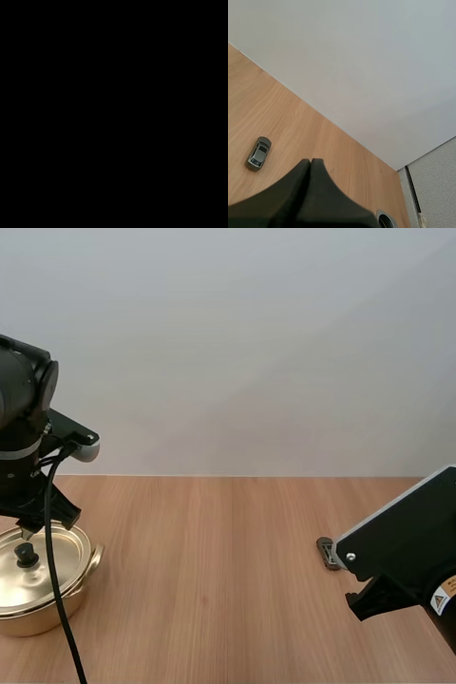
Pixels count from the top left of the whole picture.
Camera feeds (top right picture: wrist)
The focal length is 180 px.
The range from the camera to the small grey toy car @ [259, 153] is 0.294 metres.
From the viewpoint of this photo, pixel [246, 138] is 0.317 metres away.
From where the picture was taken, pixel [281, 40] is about 0.436 metres away.
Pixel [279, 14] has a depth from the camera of 0.405 metres.
